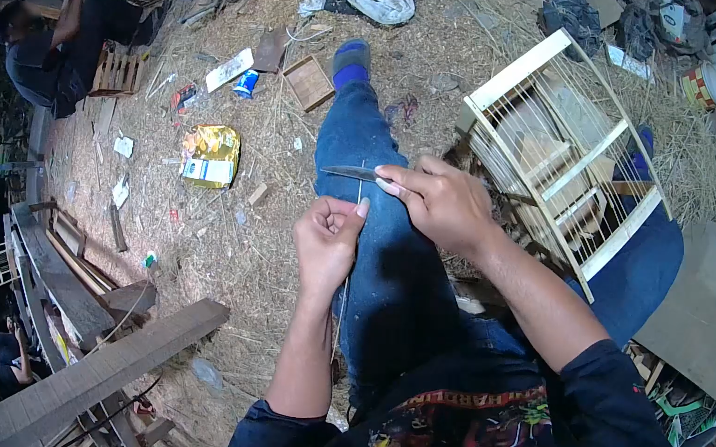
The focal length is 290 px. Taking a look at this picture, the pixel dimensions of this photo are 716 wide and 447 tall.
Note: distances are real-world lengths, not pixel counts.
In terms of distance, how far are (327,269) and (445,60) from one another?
719 millimetres

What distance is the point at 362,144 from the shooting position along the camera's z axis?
1.190ft

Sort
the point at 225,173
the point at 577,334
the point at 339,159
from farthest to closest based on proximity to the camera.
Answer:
the point at 225,173
the point at 339,159
the point at 577,334

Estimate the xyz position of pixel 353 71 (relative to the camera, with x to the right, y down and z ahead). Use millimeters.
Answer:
(-15, -425, 723)

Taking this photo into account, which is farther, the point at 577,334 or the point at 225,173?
the point at 225,173

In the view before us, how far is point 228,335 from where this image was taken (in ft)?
3.101

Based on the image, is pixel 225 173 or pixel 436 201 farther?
pixel 225 173

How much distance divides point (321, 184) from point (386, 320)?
0.692 feet

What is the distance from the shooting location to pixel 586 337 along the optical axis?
231 millimetres

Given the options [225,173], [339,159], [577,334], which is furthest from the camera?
[225,173]

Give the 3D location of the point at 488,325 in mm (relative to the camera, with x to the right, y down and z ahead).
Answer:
(237, 185, 462)

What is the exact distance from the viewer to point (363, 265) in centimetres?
36.8

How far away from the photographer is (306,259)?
0.325 m

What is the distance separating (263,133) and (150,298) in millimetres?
889

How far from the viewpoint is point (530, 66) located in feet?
0.955

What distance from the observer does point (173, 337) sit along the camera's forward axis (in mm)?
690

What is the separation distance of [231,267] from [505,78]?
96.6cm

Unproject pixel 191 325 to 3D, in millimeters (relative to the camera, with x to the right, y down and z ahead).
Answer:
(-540, 327, 774)

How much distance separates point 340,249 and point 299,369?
6.80 inches

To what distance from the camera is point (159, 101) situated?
986mm

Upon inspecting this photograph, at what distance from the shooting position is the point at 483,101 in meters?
0.318

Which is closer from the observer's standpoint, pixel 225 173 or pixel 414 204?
pixel 414 204

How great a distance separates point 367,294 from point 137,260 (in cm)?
130.8
